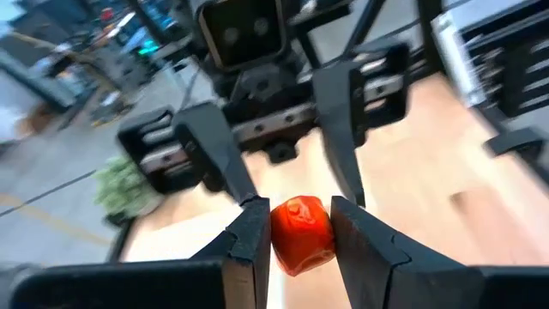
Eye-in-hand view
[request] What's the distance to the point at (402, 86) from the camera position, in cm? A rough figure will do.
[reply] The point at (402, 86) sits about 18 cm away.
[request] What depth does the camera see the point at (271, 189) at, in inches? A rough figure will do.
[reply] Close to 21 in.
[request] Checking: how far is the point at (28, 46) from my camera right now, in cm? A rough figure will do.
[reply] It's roughly 400 cm from the lens.
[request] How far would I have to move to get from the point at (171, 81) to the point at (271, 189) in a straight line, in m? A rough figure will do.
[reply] 4.20 m or so.
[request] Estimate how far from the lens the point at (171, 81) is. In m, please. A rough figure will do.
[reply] Somewhere near 4.23 m.
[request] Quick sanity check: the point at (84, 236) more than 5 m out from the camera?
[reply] Nope
